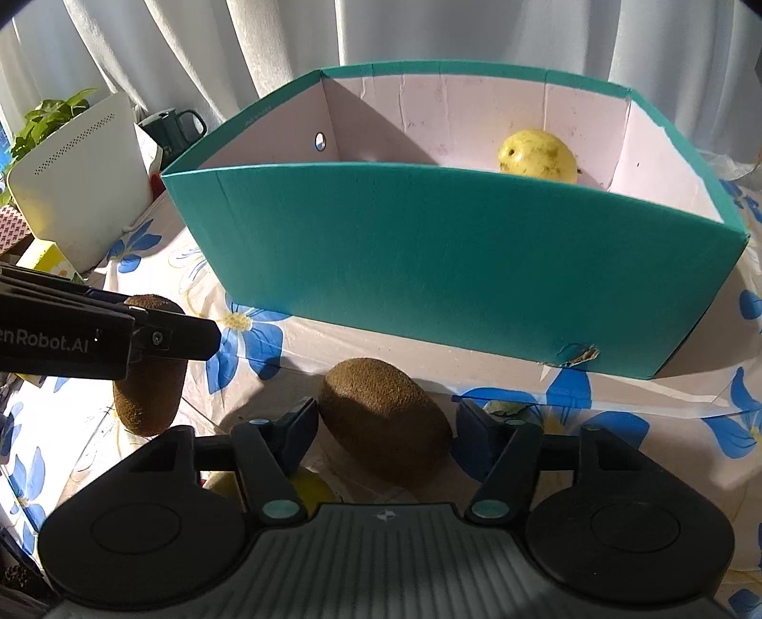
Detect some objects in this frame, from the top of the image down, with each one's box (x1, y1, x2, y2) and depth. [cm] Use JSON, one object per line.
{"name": "teal cardboard box", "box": [163, 61, 748, 378], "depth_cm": 12.9}
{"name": "dark green mug", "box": [139, 109, 207, 170], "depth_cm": 42.2}
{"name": "yellow fruit", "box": [498, 129, 578, 184], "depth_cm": 22.9}

